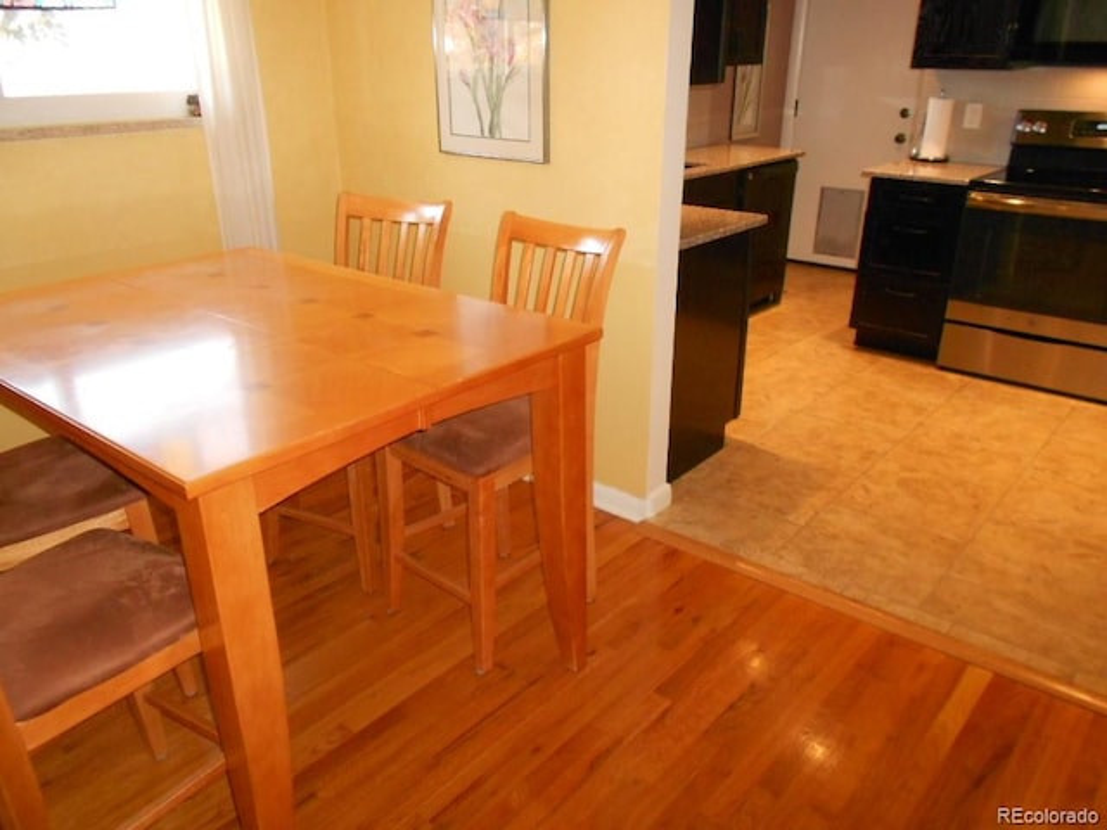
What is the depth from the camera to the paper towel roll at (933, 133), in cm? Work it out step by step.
Edge pixels: (938, 96), (929, 162)
True span across the line of sight ≈ 35.4 cm
Apparent span = sqrt((938 - 929)^2 + (162 - 96)^2) = 67 px
Focal length ≈ 840 px
Depth = focal length * true span / apparent span = 840 * 35.4 / 67 = 443.8 cm
